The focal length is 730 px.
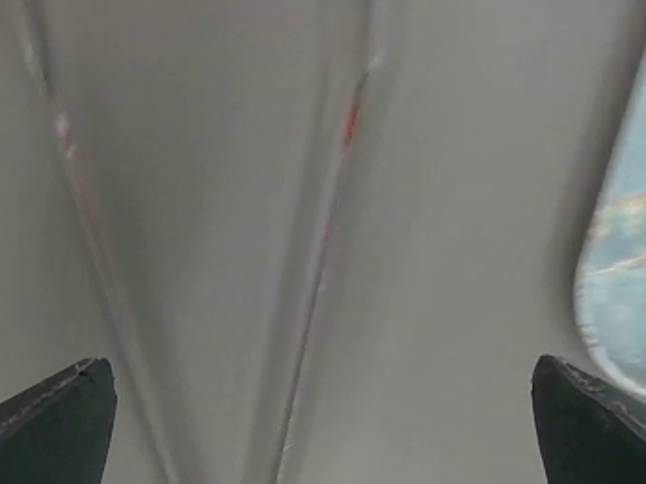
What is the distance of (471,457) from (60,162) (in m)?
0.21

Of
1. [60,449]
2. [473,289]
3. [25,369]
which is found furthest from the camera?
[473,289]

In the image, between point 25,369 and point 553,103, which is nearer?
point 25,369

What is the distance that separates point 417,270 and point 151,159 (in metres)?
0.12

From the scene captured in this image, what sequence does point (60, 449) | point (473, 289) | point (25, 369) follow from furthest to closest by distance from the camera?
point (473, 289) → point (25, 369) → point (60, 449)

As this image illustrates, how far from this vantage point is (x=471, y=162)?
31.5 centimetres

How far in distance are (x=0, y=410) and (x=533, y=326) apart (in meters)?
0.25

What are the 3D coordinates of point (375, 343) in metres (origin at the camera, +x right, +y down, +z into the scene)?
(0.022, 0.043, 0.306)

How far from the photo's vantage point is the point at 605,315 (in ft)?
1.06

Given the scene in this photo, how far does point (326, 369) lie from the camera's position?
302 mm

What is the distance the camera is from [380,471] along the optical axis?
30.5 centimetres

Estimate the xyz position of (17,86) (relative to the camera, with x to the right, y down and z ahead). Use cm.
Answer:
(-11.8, -6.0, 28.3)

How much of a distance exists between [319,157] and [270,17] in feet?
0.20

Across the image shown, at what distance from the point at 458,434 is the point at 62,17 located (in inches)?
9.29

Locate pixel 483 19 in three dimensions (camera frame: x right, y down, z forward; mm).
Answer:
(69, -95, 318)

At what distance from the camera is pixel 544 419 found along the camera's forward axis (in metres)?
0.14

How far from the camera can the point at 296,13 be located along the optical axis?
0.995 feet

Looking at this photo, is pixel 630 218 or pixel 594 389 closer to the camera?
pixel 594 389

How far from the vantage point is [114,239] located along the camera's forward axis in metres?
0.29

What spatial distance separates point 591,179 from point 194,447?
207 mm

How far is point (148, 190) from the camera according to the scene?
29.1 cm

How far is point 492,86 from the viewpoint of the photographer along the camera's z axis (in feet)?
1.04
